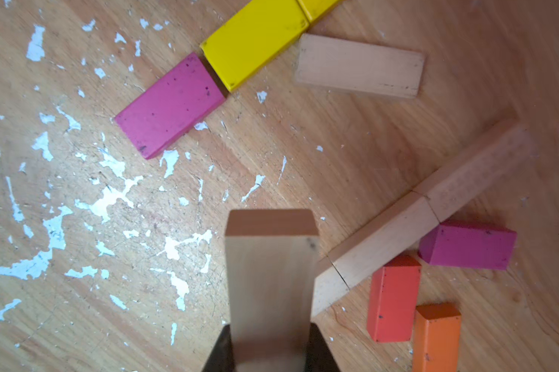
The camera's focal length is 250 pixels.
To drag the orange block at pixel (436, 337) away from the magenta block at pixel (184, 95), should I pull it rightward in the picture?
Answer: Yes.
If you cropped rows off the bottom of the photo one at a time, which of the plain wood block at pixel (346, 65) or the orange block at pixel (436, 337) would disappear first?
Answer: The orange block.
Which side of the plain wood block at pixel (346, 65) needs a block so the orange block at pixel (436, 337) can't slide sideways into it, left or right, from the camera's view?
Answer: Right.
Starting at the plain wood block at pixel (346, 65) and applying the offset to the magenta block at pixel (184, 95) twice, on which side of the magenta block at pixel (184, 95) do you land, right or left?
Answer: Left.
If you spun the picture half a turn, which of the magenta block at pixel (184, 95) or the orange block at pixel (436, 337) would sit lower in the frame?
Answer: The magenta block.
